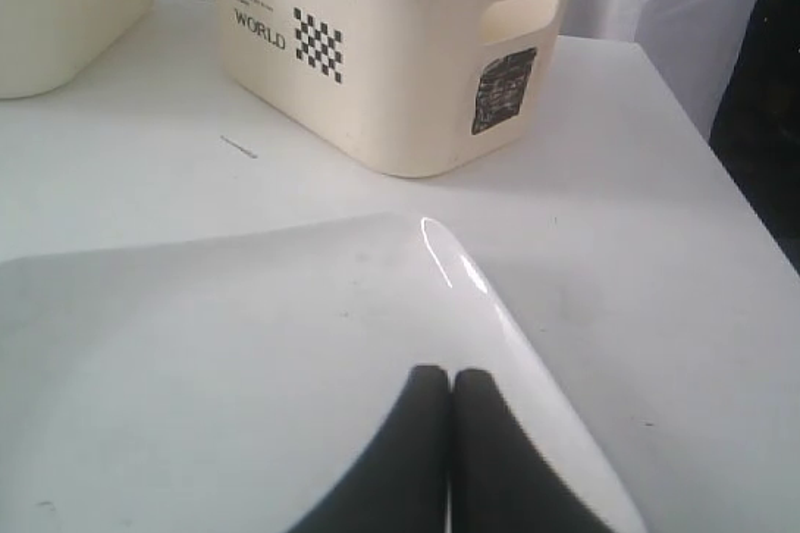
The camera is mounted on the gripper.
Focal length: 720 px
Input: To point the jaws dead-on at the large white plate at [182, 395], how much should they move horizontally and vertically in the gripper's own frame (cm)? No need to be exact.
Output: 11 centimeters left, 11 centimeters down
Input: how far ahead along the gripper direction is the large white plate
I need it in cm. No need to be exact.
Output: Approx. 17 centimeters
